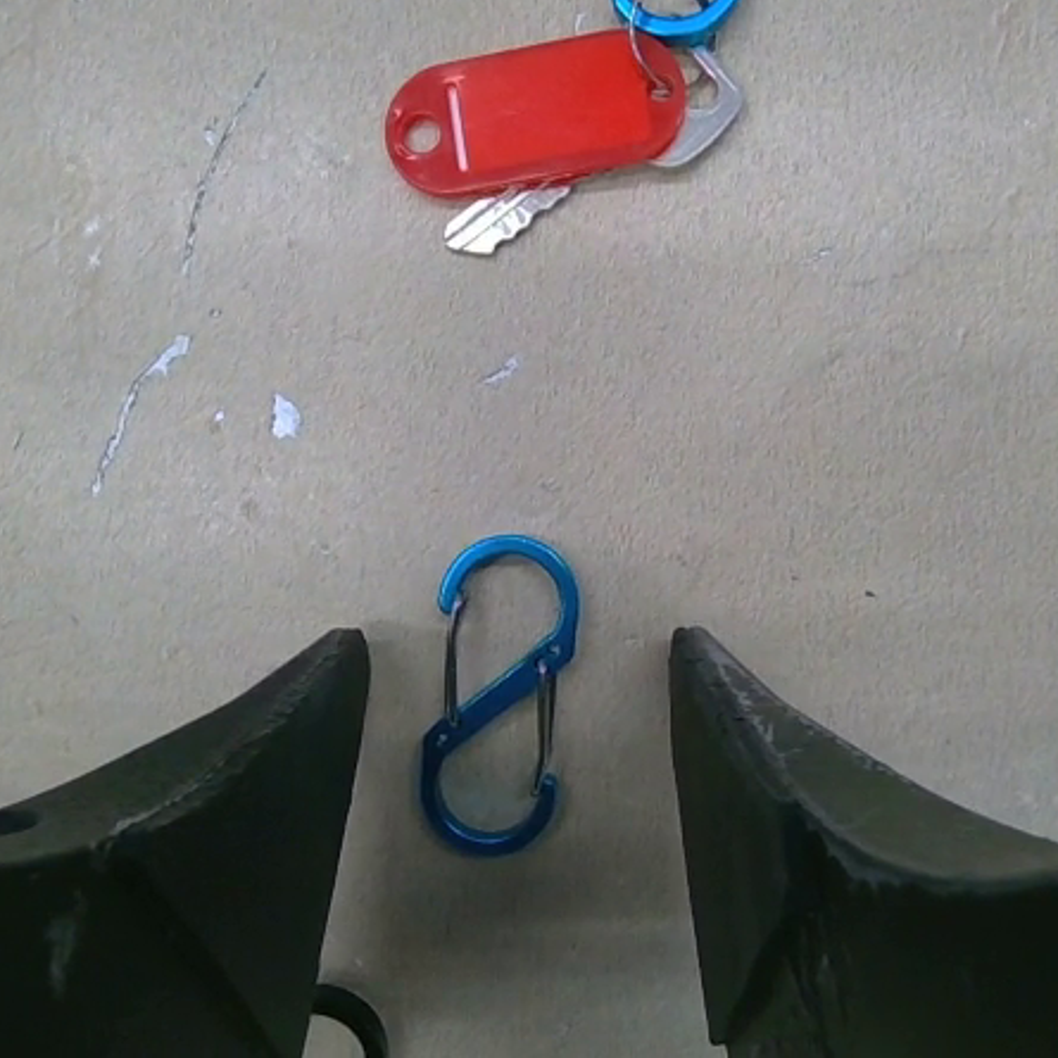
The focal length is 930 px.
The blue clip at <533, 676> sits 15.0 centimetres from the camera.
The red-tagged key at <569, 108> sits 14.7 centimetres from the camera.
Side to side, the width of the red-tagged key at <569, 108> is about 2.2 centimetres.
The maximum extent of the red-tagged key at <569, 108> is roughly 4.9 centimetres.
